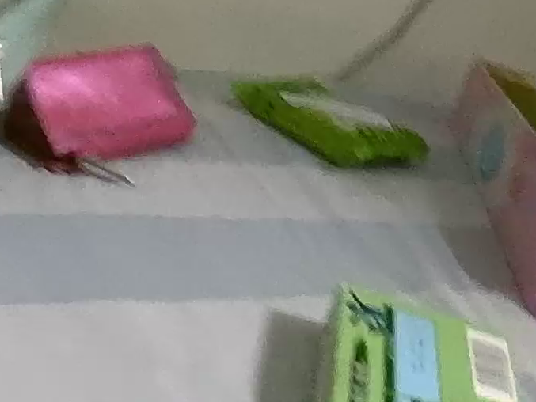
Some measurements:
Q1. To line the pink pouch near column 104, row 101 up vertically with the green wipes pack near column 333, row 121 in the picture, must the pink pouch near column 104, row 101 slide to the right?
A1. yes

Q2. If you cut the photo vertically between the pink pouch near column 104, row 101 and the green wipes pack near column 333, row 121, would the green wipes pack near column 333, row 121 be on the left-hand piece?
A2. no

